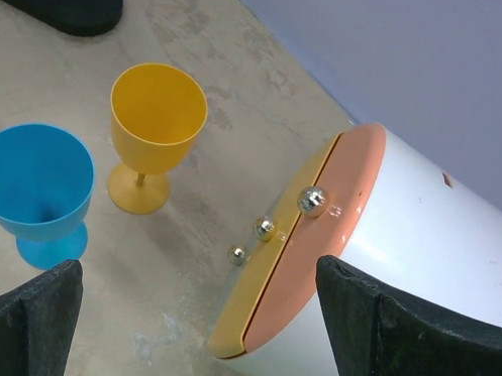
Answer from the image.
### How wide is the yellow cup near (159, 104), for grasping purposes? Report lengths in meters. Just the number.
0.074

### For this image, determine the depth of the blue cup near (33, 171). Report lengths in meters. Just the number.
0.343

